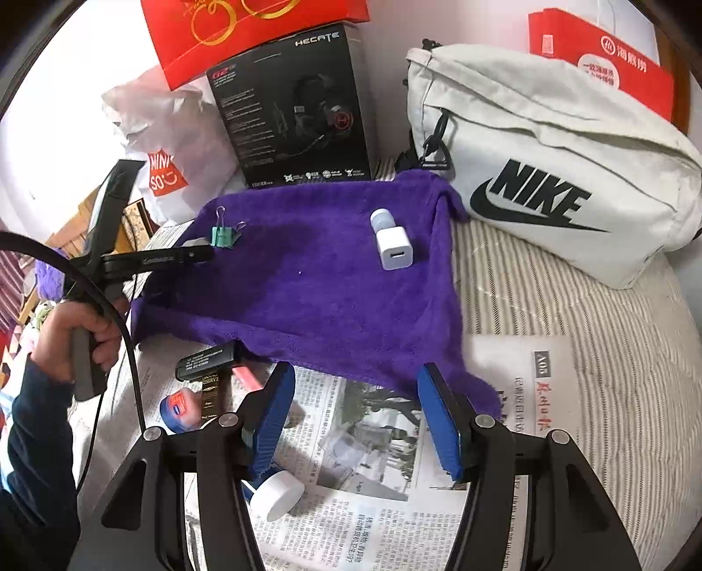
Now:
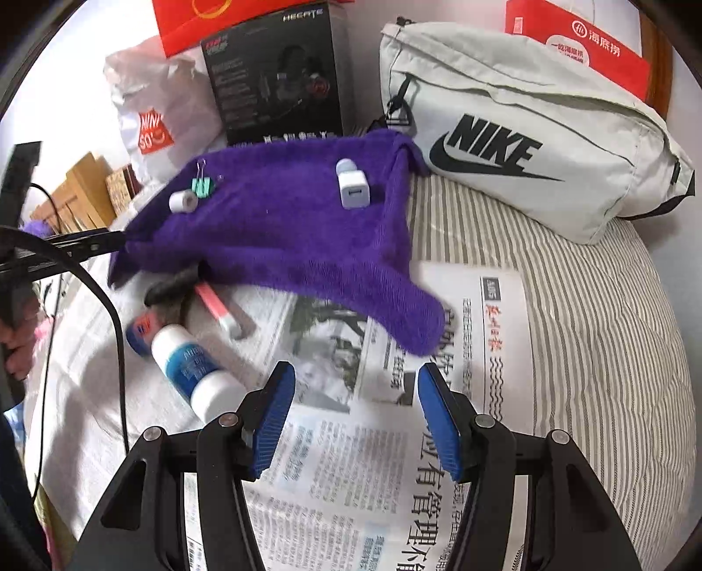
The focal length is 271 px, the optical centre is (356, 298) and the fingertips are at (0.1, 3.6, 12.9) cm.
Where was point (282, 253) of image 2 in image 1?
[324, 338]
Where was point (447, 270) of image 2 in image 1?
[498, 345]
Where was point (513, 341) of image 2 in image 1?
[561, 418]
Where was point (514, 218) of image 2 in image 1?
[558, 268]
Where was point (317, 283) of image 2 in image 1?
[366, 369]
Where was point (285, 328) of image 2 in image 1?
[336, 416]
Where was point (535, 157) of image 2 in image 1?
[583, 208]
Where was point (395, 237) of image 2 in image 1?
[444, 311]
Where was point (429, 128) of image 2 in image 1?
[470, 173]
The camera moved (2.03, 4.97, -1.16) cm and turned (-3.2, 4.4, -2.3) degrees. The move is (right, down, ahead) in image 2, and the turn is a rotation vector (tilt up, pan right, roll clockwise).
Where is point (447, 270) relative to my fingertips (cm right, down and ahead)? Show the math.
Same point in image 1: (498, 345)
Lens distortion: too large to triangulate
Depth by eye ~ 19.8 cm
Right of the camera ~ 7.0 cm
Down from the camera ~ -2.1 cm
Offset = (right, down, depth) - fingertips = (7.0, -2.1, 19.8) - (0.1, 3.6, 12.9) = (6.9, -5.7, 6.9) cm
Between the fingers? no
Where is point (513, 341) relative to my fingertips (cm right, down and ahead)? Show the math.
Same point in image 1: (561, 418)
Lens distortion: too large to triangulate
Depth by eye ~ 15.7 cm
Right of the camera ~ 10.4 cm
Down from the camera ~ 2.9 cm
Offset = (right, down, depth) - fingertips = (10.4, 2.9, 15.7) - (0.1, 3.6, 12.9) = (10.3, -0.7, 2.8) cm
Between the fingers? no
